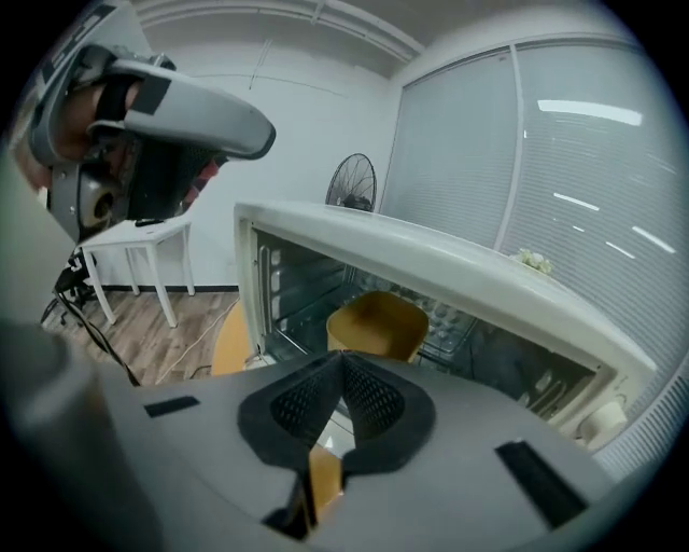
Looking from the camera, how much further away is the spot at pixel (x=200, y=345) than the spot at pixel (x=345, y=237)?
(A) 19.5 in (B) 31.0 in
B
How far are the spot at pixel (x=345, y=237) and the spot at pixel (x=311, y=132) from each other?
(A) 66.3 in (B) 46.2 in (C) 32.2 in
A
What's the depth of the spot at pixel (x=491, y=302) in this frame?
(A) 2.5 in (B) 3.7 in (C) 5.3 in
A
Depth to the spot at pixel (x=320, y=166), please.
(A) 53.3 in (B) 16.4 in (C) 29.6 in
A
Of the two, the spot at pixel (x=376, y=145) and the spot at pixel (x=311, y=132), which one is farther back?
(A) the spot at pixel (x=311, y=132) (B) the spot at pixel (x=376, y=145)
B
